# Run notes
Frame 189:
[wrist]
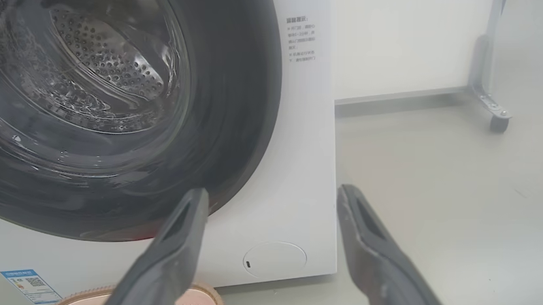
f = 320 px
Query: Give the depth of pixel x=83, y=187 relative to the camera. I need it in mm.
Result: 407
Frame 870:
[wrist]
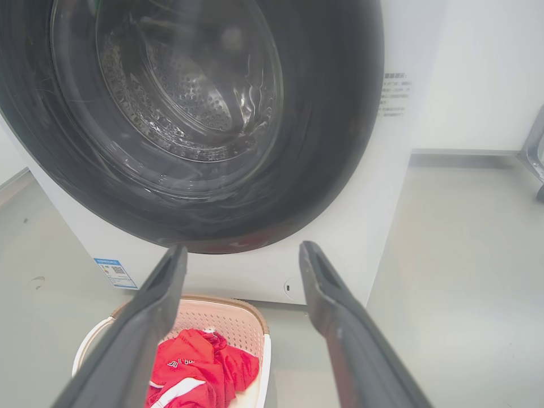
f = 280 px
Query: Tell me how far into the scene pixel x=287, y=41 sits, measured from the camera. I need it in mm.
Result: 270
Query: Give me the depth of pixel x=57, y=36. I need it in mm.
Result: 294
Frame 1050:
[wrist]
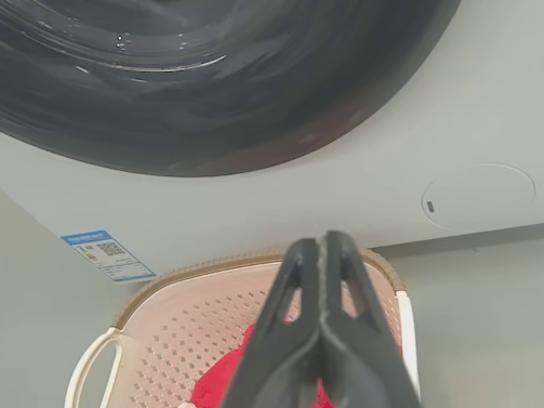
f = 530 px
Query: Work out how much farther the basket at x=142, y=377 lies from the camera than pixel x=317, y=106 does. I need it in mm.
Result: 137
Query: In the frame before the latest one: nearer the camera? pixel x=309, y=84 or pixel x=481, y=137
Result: pixel x=309, y=84
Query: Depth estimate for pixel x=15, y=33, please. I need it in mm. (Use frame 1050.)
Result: 398
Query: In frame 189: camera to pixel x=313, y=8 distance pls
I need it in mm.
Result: 322
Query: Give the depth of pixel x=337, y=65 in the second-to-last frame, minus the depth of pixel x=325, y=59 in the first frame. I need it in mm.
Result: -88
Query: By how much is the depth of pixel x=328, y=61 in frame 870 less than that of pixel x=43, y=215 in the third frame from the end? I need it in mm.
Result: 144
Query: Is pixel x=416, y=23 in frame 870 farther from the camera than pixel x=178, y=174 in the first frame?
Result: Nope
